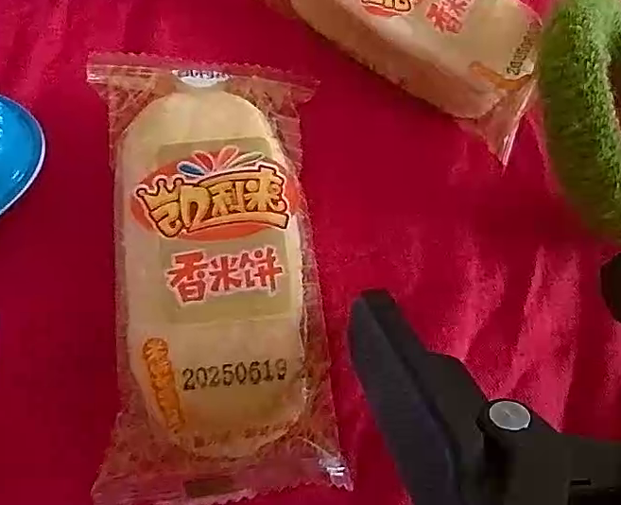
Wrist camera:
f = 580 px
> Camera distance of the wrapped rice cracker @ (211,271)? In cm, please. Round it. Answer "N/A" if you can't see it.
12 cm, roughly.
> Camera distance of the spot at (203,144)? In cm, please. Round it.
I'd estimate 13 cm.
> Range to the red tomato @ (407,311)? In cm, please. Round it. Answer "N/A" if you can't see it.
N/A
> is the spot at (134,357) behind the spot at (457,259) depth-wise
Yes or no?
no
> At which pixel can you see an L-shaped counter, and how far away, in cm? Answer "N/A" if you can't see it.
N/A
